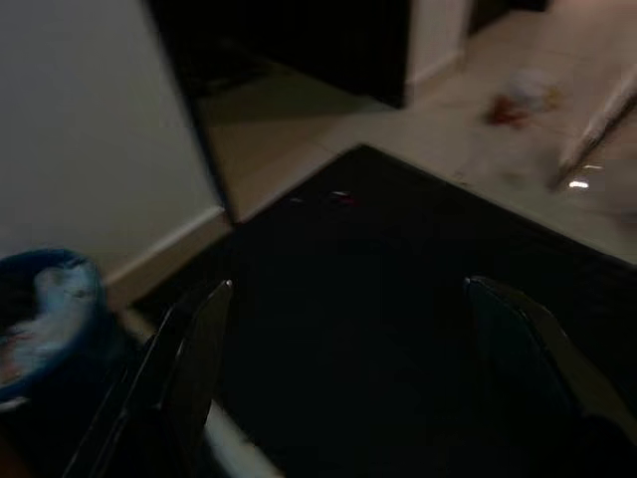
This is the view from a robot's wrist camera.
<question>If you stretched a string from the spot at pixel 176,265 straight to the spot at pixel 227,413, how long would it be?
A. 39.3 centimetres
B. 68.3 centimetres
C. 118.9 centimetres
D. 206.9 centimetres</question>
<answer>A</answer>
<question>quick q: the spot at pixel 227,413 under 30 centimetres from the cam?
A. No
B. Yes</question>
<answer>A</answer>
<question>Is the spot at pixel 176,265 nearer than 60 centimetres to the camera or not?
A. Yes
B. No</question>
<answer>B</answer>
<question>Depth to the spot at pixel 145,254, please.
A. 21.9 centimetres
B. 10.5 centimetres
C. 95.7 centimetres
D. 45.8 centimetres</question>
<answer>C</answer>
<question>What is the Euclidean distance between the spot at pixel 170,173 and the spot at pixel 20,344?
A. 93.7 centimetres
B. 43.1 centimetres
C. 63.6 centimetres</question>
<answer>B</answer>
<question>depth of the spot at pixel 170,173
A. 43.5 centimetres
B. 91.5 centimetres</question>
<answer>B</answer>
<question>Tell me if the spot at pixel 568,218 is nearer to the camera than 60 centimetres.
A. Yes
B. No</question>
<answer>B</answer>
